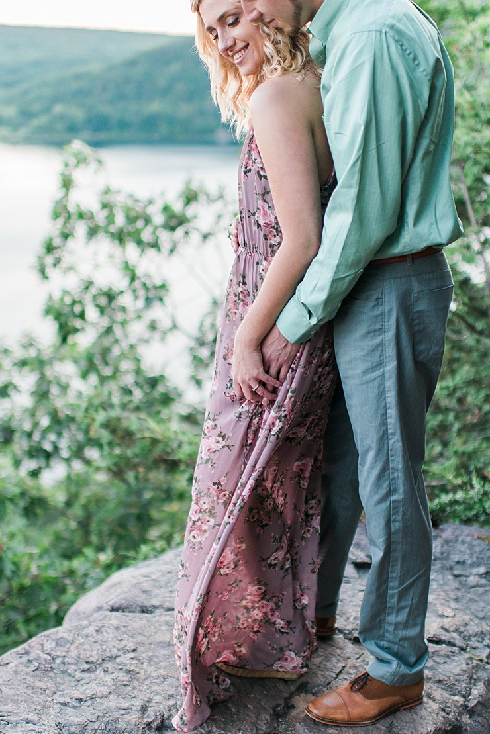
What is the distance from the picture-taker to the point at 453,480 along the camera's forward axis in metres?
3.17

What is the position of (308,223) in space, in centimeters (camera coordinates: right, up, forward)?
(13, 30, 177)

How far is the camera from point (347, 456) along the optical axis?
2.18 m

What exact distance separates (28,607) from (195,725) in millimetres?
2145

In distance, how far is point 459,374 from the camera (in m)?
3.75

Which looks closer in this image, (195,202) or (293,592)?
(293,592)

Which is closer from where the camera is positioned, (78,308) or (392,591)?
(392,591)

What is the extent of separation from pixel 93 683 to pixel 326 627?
0.67m

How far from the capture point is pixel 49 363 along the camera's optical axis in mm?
4681

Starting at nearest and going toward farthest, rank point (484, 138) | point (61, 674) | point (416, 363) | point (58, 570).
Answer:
point (416, 363), point (61, 674), point (484, 138), point (58, 570)

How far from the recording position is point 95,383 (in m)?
4.75

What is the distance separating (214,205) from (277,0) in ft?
10.1

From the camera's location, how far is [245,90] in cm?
203

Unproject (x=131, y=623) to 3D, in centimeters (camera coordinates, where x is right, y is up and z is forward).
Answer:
(-34, -77, 252)

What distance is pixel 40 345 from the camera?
186 inches

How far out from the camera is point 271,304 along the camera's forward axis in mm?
1832

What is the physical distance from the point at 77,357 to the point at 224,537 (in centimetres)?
286

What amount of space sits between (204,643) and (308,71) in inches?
53.3

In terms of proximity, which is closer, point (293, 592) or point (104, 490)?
point (293, 592)

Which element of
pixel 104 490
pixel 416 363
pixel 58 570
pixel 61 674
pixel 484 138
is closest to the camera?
pixel 416 363

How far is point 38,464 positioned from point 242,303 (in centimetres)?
284

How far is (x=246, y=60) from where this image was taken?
75.5 inches

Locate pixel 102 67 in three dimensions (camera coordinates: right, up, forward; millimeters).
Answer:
(-948, 1995, 5662)
